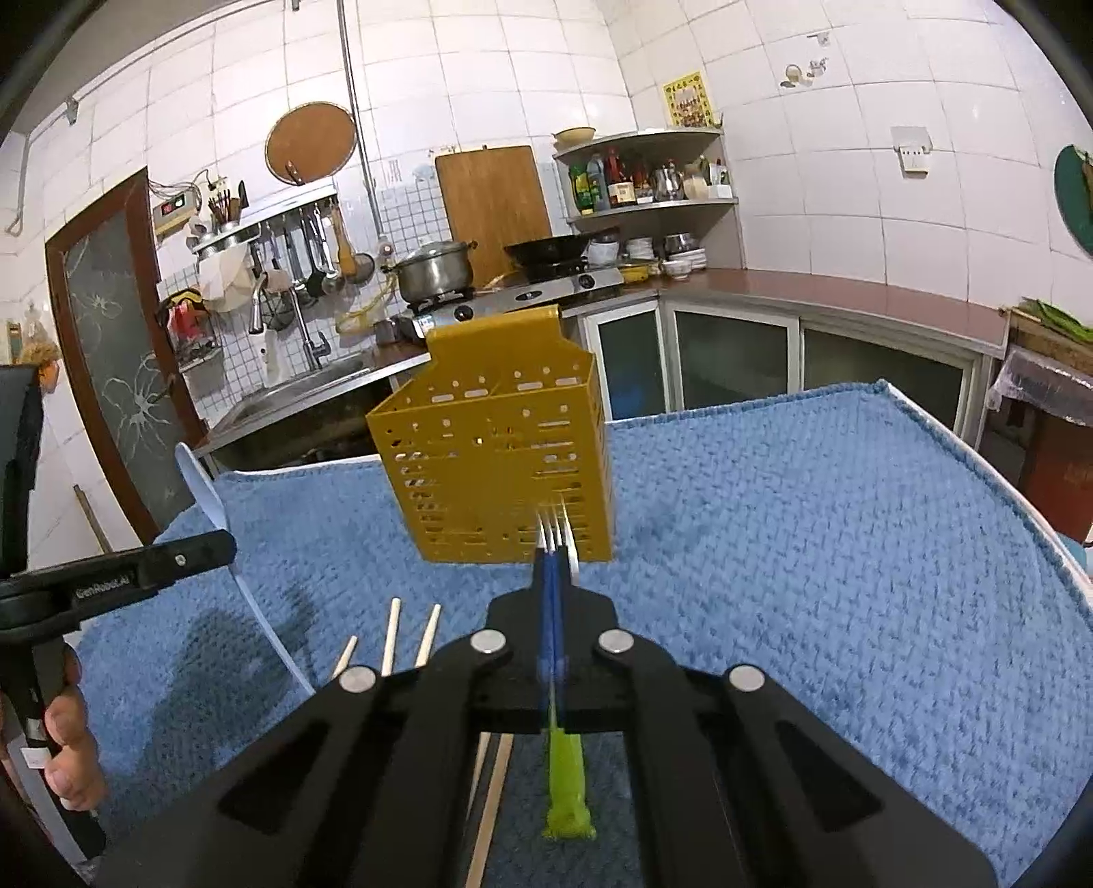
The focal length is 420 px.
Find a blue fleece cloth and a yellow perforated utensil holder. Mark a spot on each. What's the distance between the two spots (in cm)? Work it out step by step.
Blue fleece cloth: pixel (813, 537), depth ≈ 25.5 cm
Yellow perforated utensil holder: pixel (495, 436), depth ≈ 25.7 cm
Offset in the image plane ≈ 23.5 cm
Depth offset = 25.7 − 25.5 = 0.2 cm
Straight-line distance = √(offset in the image plane² + depth offset²) = √(23.5² + 0.2²) = 23.5 cm
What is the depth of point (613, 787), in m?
0.146
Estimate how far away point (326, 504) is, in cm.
43.6
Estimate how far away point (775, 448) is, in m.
0.366
